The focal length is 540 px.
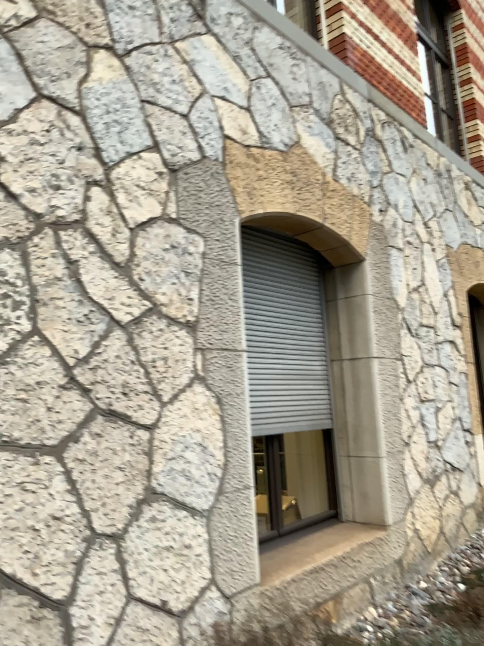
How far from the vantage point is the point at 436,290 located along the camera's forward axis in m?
4.77

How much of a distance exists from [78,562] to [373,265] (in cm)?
284

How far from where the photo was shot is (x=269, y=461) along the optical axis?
3338 millimetres

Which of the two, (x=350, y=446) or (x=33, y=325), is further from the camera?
(x=350, y=446)

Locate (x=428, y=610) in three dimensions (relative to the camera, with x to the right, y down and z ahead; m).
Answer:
(0.71, 1.11, 2.03)

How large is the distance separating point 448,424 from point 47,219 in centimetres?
376

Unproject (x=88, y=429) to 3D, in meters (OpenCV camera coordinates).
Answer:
(-0.57, 0.42, 2.00)

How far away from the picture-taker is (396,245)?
170 inches

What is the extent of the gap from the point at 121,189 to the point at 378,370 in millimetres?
2307

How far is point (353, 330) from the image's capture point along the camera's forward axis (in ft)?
12.5

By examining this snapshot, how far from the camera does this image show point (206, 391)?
8.17 feet

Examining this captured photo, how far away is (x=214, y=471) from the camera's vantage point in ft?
7.99

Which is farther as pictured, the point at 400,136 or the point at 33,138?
the point at 400,136

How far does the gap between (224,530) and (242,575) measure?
0.24m

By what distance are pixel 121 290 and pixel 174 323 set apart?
0.31 m

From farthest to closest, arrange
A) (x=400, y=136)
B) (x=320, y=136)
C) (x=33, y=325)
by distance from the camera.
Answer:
(x=400, y=136), (x=320, y=136), (x=33, y=325)

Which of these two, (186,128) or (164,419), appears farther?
(186,128)

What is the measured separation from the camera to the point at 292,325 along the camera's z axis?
367 centimetres

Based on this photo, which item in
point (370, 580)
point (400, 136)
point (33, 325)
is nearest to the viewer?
point (33, 325)

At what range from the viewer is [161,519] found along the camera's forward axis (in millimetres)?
2178

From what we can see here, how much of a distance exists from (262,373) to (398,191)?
2.13 metres

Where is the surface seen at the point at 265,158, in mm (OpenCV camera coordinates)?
(137, -904, 3092)

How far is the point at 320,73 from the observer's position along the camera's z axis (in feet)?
12.2
